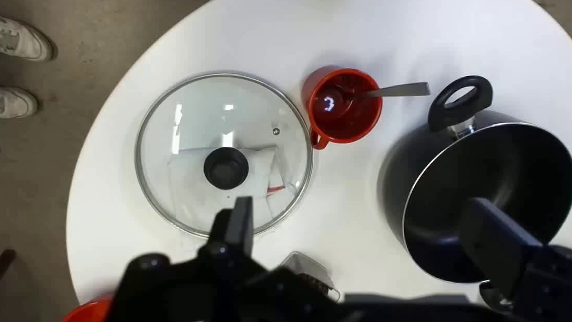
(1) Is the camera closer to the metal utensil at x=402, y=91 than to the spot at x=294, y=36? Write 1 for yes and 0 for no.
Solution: 1
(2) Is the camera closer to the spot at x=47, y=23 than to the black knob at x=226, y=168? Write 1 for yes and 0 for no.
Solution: 0
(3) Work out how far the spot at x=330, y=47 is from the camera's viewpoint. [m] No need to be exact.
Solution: 0.52 m
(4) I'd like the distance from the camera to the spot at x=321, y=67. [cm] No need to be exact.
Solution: 53 cm
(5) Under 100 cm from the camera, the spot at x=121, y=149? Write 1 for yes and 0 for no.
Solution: 1
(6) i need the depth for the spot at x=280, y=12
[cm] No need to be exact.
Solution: 50 cm
